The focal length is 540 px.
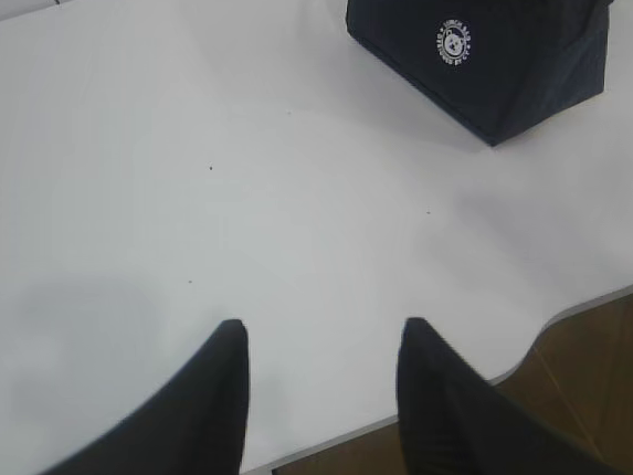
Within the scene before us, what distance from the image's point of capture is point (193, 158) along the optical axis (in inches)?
17.39

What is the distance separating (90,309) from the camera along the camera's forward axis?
0.371 metres

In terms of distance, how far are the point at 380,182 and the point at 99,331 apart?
0.221m

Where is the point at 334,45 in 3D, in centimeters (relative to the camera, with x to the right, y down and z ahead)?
(1.7, -18.0, 50.4)

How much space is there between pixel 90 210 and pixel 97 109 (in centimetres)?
11.6

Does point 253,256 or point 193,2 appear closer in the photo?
point 253,256

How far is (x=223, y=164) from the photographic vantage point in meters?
0.434

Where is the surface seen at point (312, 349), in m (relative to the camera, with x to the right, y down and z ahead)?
(-0.003, 0.069, 0.336)

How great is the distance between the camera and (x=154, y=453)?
7.1 centimetres

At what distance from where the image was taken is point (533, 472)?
0.068 metres

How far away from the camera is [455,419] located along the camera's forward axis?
0.082m

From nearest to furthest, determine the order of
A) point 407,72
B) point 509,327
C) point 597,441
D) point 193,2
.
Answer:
1. point 509,327
2. point 407,72
3. point 193,2
4. point 597,441

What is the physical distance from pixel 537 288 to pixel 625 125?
16.4 centimetres

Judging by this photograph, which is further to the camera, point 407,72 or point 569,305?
point 407,72

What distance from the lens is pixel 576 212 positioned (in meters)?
0.378

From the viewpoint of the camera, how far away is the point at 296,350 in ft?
1.105

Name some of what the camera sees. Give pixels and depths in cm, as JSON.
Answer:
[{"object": "lunch bag", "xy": [488, 44], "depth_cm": 33.7}]

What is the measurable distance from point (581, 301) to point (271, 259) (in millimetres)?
200
